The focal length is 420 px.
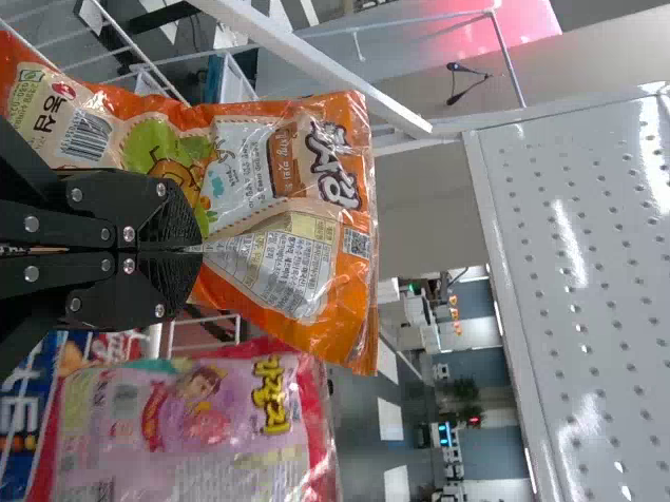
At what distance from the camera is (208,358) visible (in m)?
0.345

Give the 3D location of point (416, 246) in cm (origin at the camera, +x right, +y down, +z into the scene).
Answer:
(37.8, -2.2, 193.4)

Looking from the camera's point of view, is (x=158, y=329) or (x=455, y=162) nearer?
(x=158, y=329)

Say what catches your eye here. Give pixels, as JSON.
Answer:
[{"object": "orange bag", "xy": [262, 187]}]

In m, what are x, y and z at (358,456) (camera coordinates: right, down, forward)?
(0.246, 2.187, 4.411)

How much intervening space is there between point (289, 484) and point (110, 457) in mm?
127

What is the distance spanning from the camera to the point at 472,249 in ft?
6.549

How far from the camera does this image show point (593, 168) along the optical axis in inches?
14.61

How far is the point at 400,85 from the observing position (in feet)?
6.020

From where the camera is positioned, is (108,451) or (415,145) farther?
(415,145)

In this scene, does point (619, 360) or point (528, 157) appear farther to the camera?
point (528, 157)

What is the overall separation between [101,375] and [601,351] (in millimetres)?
379

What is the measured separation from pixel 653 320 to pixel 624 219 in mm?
86

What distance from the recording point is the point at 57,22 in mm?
1571

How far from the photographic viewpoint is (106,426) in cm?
28.8

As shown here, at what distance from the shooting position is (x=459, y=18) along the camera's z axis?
5.858 ft

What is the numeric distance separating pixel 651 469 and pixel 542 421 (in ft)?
0.229

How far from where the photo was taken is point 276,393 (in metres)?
0.330
